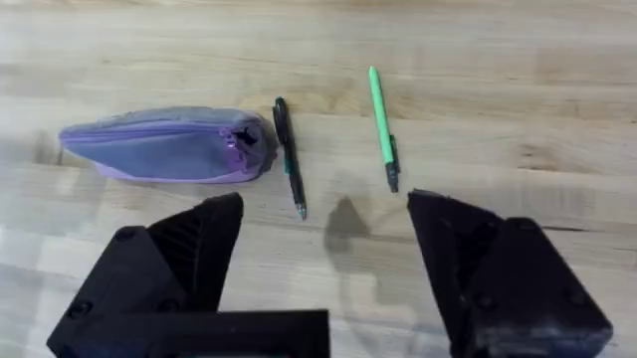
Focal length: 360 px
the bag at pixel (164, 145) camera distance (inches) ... 14.3
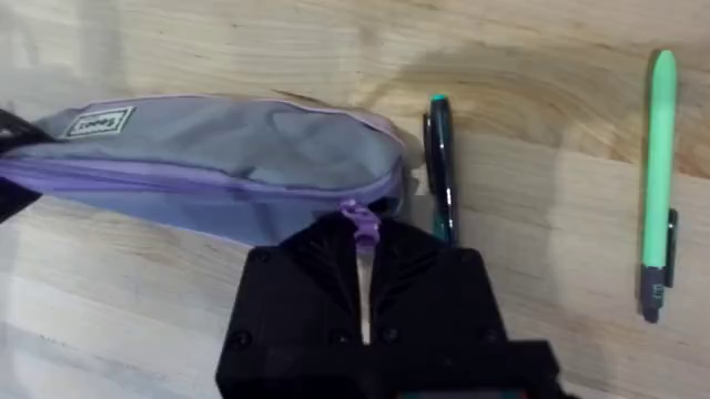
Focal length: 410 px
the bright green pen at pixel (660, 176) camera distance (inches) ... 8.4
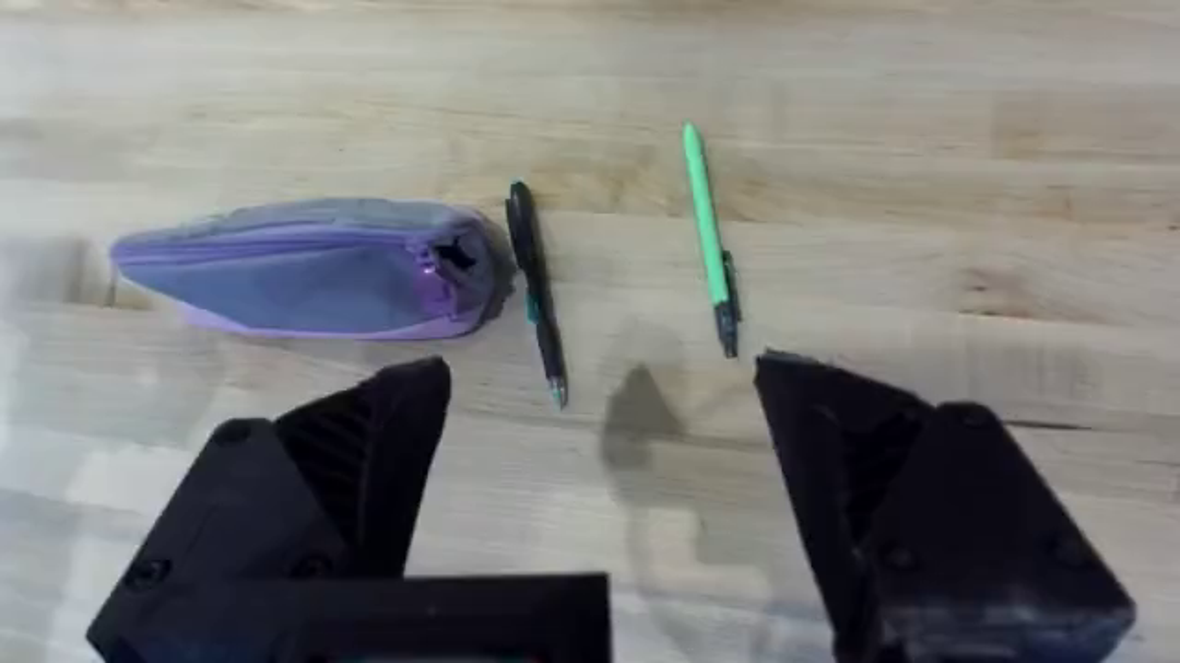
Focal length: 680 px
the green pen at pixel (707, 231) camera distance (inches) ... 15.9
